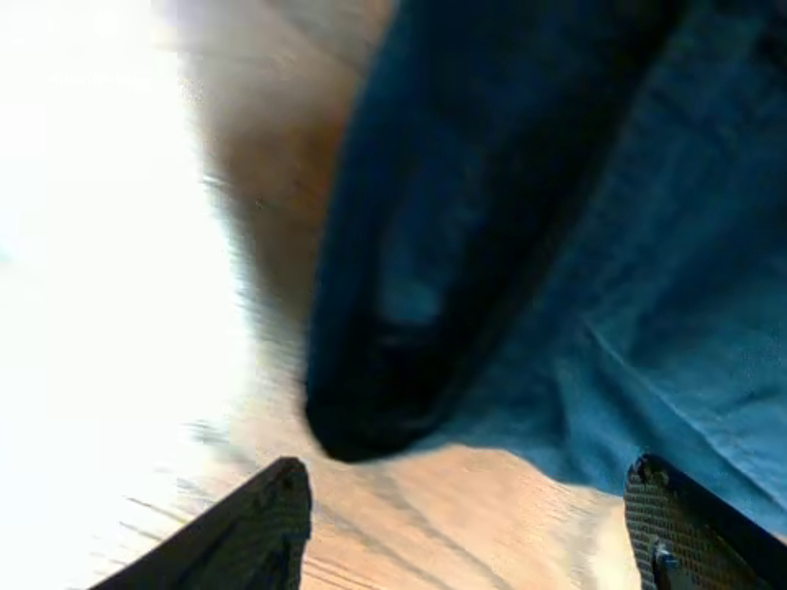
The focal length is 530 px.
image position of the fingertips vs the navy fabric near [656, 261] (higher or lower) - lower
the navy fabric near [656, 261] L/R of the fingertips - right
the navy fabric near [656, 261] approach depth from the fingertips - 3.1 cm
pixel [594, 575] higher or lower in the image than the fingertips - lower
